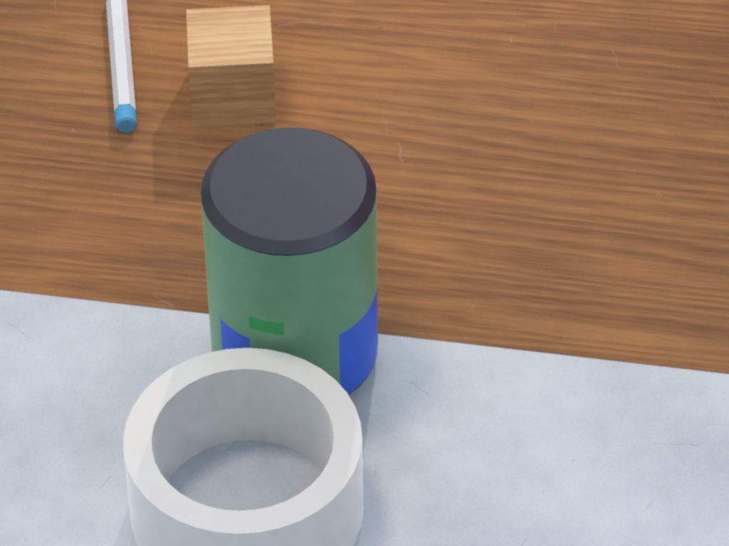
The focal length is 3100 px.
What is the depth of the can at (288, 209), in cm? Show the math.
Real size ≈ 9.7 cm
Edges: (288, 127), (290, 354)
Apparent size = √((290 - 288)² + (354 - 127)²) = 227 px
Depth = focal length × real size / apparent size = 3100 × 9.7 / 227 = 132.5 cm
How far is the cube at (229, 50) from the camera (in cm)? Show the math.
Real size ≈ 5.6 cm
Edges: (227, 7), (234, 125)
Apparent size = √((234 - 227)² + (125 - 7)²) = 118 px
Depth = focal length × real size / apparent size = 3100 × 5.6 / 118 = 147.1 cm
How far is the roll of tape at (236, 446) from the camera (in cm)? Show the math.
Real size ≈ 9.9 cm
Edges: (124, 446), (362, 446)
Apparent size = 362 - 124 = 238 px
Depth = focal length × real size / apparent size = 3100 × 9.9 / 238 = 128.9 cm
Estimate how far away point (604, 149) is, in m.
1.466
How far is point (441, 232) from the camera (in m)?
1.431
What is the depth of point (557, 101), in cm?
148.8
